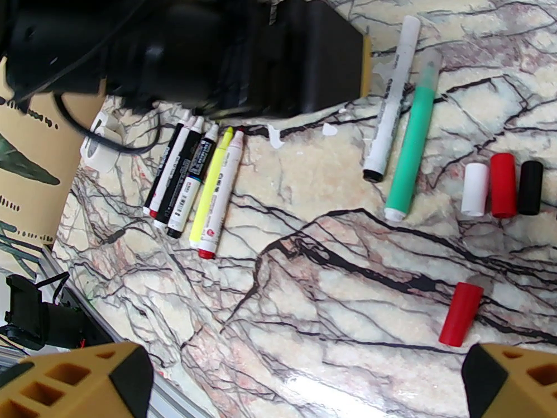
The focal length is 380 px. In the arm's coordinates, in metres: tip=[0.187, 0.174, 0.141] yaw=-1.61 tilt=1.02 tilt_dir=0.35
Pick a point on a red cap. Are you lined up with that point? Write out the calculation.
Red cap: pixel (466, 298)
Going straight down, the gripper lands at: (441, 323)
Error right in the image ~ 0.019 m
Error up in the image ~ 0.013 m
Image right, in the arm's axes = (cos(yaw), sin(yaw)) = (cos(-1.61), sin(-1.61)) = (-0.039, -0.999)
Image up, in the arm's axes = (-sin(yaw), cos(yaw)) = (0.999, -0.039)
Move = error right * image right + error up * image up = 0.019 * (-0.039, -0.999) + 0.013 * (0.999, -0.039) = (0.012, -0.019) m
New position = tip + move = (0.187, 0.174) + (0.012, -0.019) = (0.199, 0.155) m
Length of the move = sqrt(0.012**2 + (-0.019)**2) = 0.022 m
Lined up (within 0.02 m)? 0.022 >= 0.02, so no
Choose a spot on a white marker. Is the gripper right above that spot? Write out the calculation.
White marker: pixel (377, 161)
Going straight down, the gripper lands at: (441, 323)
Error right in the image ~ -0.033 m
Error up in the image ~ 0.112 m
Image right, in the arm's axes = (cos(yaw), sin(yaw)) = (cos(-1.61), sin(-1.61)) = (-0.039, -0.999)
Image up, in the arm's axes = (-sin(yaw), cos(yaw)) = (0.999, -0.039)
Move = error right * image right + error up * image up = -0.033 * (-0.039, -0.999) + 0.112 * (0.999, -0.039) = (0.113, 0.029) m
New position = tip + move = (0.187, 0.174) + (0.113, 0.029) = (0.300, 0.203) m
Length of the move = sqrt(0.113**2 + 0.029**2) = 0.117 m
Lined up (within 0.02 m)? 0.117 >= 0.02, so no
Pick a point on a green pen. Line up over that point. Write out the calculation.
Green pen: pixel (419, 122)
Going straight down, the gripper lands at: (441, 323)
Error right in the image ~ 0.001 m
Error up in the image ~ 0.135 m
Image right, in the arm's axes = (cos(yaw), sin(yaw)) = (cos(-1.61), sin(-1.61)) = (-0.039, -0.999)
Image up, in the arm's axes = (-sin(yaw), cos(yaw)) = (0.999, -0.039)
Move = error right * image right + error up * image up = 0.001 * (-0.039, -0.999) + 0.135 * (0.999, -0.039) = (0.135, -0.006) m
New position = tip + move = (0.187, 0.174) + (0.135, -0.006) = (0.322, 0.168) m
Length of the move = sqrt(0.135**2 + (-0.006)**2) = 0.135 m
Lined up already (within 0.02 m)? 0.135 >= 0.02, so no
